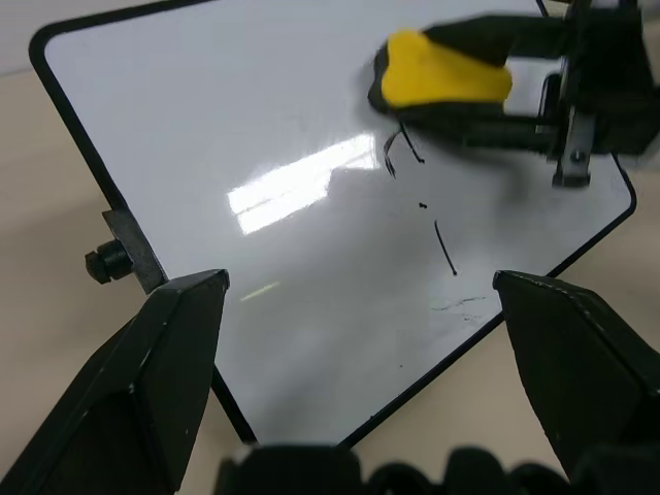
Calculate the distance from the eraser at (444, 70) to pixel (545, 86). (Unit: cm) 5.2 centimeters
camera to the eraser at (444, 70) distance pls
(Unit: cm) 19.0 centimeters
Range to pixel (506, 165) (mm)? 207 millimeters
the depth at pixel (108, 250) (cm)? 12.4 centimeters
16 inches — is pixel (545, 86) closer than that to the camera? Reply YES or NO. YES
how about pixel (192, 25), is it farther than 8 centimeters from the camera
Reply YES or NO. YES
